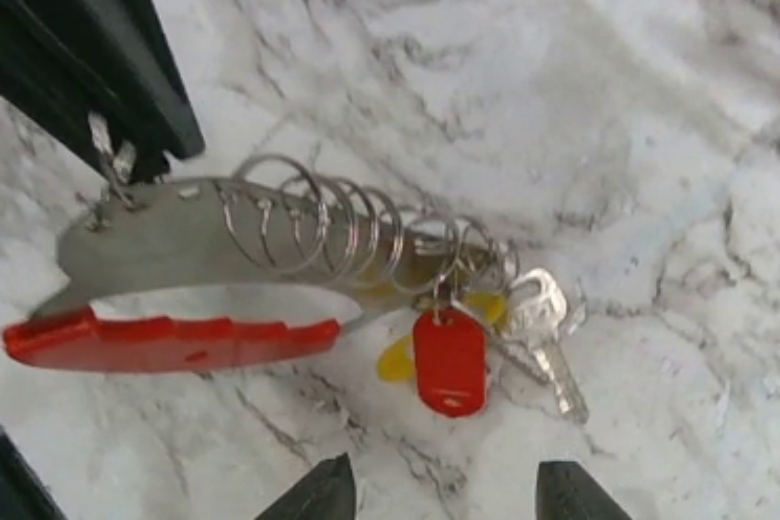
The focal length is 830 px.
The red clip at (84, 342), as compared with the yellow-tagged key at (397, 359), is found further to the left in the image.
the red clip is the destination; in depth from the camera, the yellow-tagged key goes closer
